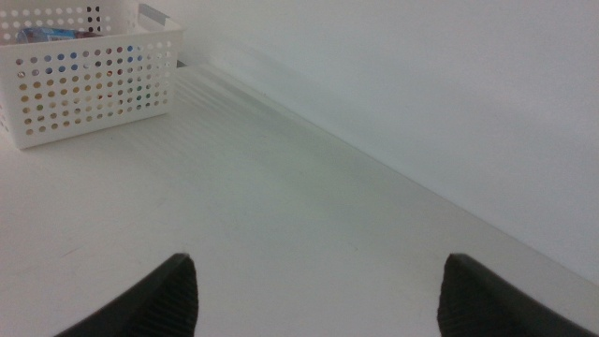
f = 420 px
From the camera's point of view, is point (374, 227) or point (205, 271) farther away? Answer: point (374, 227)
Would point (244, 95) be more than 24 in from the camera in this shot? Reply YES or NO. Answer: YES
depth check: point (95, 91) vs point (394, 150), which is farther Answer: point (394, 150)
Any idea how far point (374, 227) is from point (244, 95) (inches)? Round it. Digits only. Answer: 16
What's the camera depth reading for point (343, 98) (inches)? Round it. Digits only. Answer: 28
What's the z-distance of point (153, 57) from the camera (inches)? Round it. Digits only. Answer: 25
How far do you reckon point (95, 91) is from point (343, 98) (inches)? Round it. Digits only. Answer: 15
